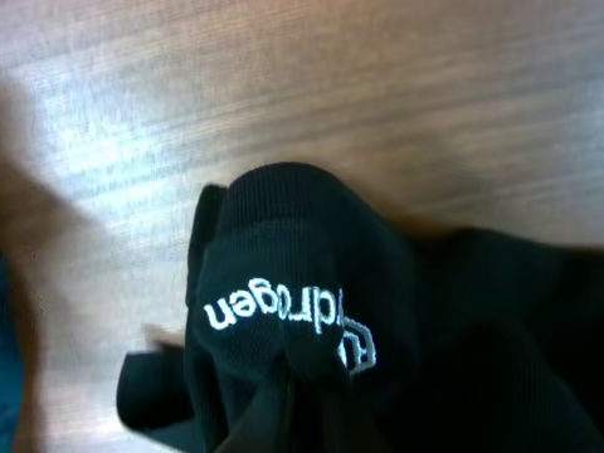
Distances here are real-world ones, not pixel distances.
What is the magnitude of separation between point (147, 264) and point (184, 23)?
4.70 inches

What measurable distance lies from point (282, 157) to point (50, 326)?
159 mm

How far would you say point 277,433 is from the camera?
60mm

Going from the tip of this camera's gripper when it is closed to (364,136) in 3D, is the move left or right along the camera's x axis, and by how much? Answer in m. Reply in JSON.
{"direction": "right", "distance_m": 0.029}

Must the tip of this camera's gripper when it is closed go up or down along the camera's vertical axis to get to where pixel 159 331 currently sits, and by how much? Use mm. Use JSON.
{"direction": "down", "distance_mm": 24}

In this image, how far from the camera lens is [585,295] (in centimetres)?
20.5

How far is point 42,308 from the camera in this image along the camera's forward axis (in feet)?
0.737

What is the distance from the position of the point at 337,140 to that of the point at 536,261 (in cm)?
11.8

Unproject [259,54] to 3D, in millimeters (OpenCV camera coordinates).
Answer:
(-19, -79, 188)

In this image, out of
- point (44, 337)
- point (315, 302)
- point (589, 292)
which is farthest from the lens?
point (44, 337)

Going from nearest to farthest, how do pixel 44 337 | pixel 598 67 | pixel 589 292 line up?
pixel 598 67 < pixel 589 292 < pixel 44 337

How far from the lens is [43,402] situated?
0.240 metres

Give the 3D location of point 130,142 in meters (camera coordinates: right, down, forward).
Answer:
(-0.083, -0.041, 0.200)

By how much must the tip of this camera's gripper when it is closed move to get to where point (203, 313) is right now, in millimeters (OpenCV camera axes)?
(-26, -12, 8)

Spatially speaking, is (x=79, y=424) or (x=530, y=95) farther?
(x=79, y=424)

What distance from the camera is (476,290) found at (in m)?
0.204

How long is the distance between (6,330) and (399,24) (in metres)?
0.243

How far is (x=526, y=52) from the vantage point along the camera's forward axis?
0.182 metres

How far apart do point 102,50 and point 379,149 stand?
137 millimetres

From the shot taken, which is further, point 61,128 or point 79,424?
point 79,424

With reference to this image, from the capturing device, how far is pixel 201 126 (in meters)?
0.197

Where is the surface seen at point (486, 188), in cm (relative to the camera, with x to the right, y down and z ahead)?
(9.1, -1.9, 19.8)

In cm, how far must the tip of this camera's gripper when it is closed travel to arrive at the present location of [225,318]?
2.3

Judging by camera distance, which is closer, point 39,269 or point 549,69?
point 549,69

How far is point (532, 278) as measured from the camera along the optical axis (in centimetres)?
20.4

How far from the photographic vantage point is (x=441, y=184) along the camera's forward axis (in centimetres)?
19.9

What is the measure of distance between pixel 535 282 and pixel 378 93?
0.124 m
